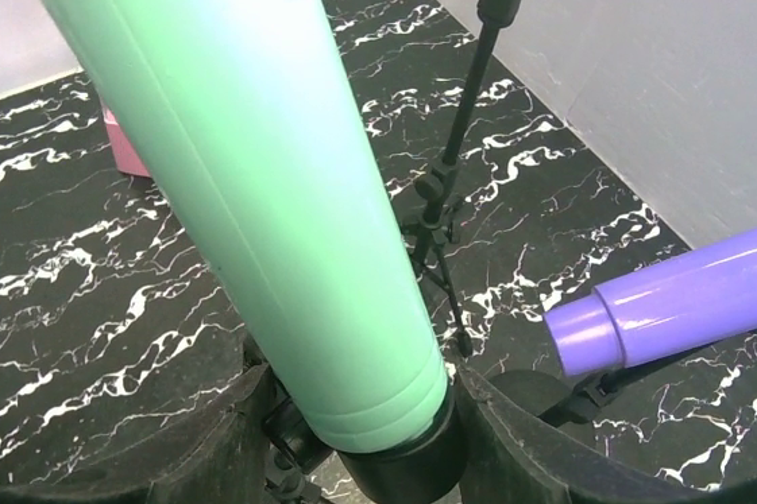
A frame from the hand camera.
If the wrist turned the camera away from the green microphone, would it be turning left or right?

right

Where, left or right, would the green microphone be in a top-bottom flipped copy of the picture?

left

